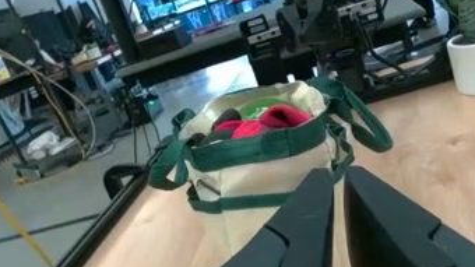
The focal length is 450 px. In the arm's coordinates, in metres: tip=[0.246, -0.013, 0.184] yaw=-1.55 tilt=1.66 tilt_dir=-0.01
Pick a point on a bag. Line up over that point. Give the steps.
Bag: at (245, 174)
Spot straight below the gripper: below the image
Gap right in the image: about -0.065 m
Gap up in the image: about 0.195 m
Image right, in the arm's axes = (cos(yaw), sin(yaw)) = (cos(-1.55), sin(-1.55)) = (0.021, -1.000)
Image up, in the arm's axes = (-sin(yaw), cos(yaw)) = (1.000, 0.021)
Move = gap right * image right + gap up * image up = -0.065 * (0.021, -1.000) + 0.195 * (1.000, 0.021) = (0.194, 0.069) m
Goal = tip + move = (0.246, -0.013) + (0.194, 0.069) = (0.440, 0.056) m
Distance to move = sqrt(0.194^2 + 0.069^2) = 0.206 m
Lined up already (within 0.02 m)? 0.206 >= 0.02, so no
